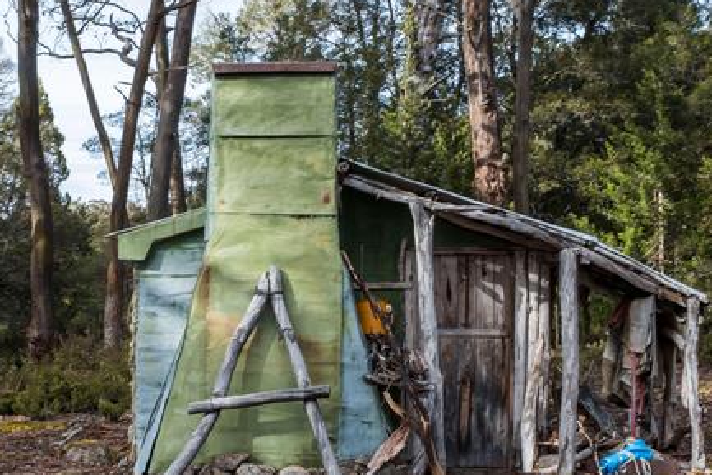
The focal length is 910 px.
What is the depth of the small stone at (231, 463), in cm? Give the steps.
Edge pixels: (212, 463), (250, 459)
Actual size ≈ 34.4 cm
Size in pixels = √((250 - 212)² + (463 - 459)²) = 38 px
Distance from the camera = focal length · actual size / size in pixels = 910 · 34.4 / 38 = 823.8 cm
